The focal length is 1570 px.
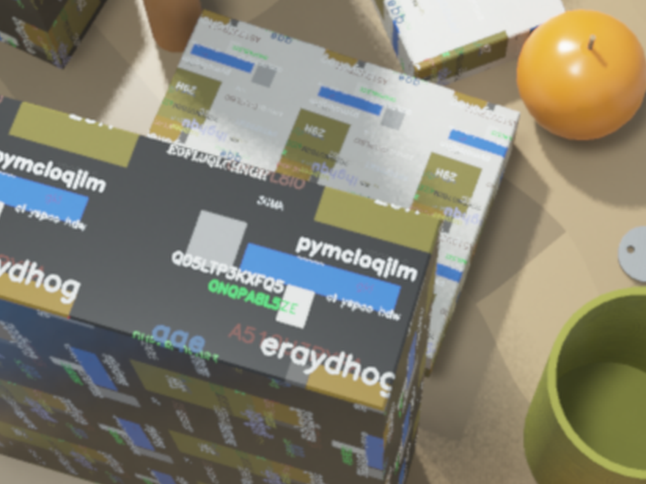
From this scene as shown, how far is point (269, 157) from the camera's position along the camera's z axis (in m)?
0.70

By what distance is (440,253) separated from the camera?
0.68 m

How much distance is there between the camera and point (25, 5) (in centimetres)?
69.9

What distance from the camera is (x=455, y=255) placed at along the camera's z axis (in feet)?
2.23

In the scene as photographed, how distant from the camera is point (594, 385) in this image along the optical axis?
0.69 metres

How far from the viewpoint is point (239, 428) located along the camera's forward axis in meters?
0.47

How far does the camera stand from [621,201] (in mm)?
724

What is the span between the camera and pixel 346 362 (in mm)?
402

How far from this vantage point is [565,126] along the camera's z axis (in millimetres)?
703
